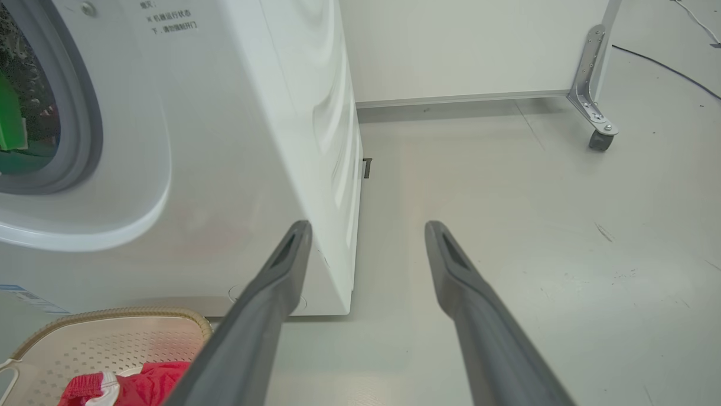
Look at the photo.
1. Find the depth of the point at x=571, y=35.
About 25.0 in from the camera.
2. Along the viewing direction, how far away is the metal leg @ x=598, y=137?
24.7 in, roughly.
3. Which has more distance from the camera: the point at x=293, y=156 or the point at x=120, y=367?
The farther one is the point at x=120, y=367.
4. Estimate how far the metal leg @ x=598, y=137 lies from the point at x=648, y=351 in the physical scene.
About 17.9 in.
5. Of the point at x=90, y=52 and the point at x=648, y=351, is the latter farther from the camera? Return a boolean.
true
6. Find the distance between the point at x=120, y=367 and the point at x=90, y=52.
Around 17.3 in, point to point.
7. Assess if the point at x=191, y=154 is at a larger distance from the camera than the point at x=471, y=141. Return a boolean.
false
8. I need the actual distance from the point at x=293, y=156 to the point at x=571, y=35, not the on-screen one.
About 29.3 in.
